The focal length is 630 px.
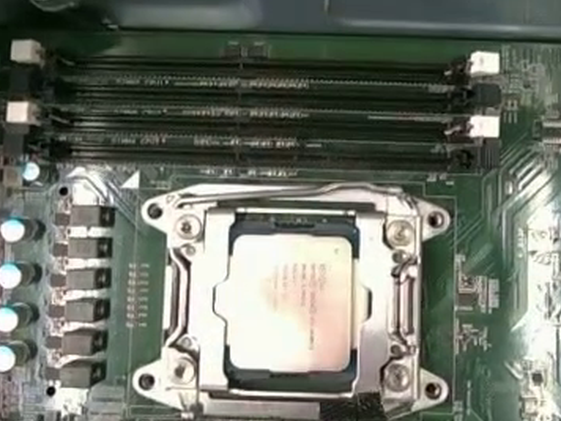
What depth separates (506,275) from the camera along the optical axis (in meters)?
0.206

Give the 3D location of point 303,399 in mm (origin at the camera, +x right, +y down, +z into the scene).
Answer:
(8, 61, 204)

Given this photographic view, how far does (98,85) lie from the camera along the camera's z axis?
0.704ft

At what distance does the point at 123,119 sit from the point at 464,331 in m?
0.134

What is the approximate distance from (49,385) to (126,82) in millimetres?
104

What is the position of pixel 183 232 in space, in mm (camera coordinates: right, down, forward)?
(-31, 7, 206)

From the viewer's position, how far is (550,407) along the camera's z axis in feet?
0.666

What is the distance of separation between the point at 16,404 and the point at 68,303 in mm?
39

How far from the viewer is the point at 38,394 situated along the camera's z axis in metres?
0.213

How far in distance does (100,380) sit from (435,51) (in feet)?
0.516

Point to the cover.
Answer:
[402,271]

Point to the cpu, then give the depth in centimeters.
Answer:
(292, 305), 20.1 centimeters

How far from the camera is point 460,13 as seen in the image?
0.638ft

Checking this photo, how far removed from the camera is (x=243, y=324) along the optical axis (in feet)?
0.665

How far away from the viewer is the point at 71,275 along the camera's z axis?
207mm

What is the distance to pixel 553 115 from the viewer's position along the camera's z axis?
20.8 centimetres
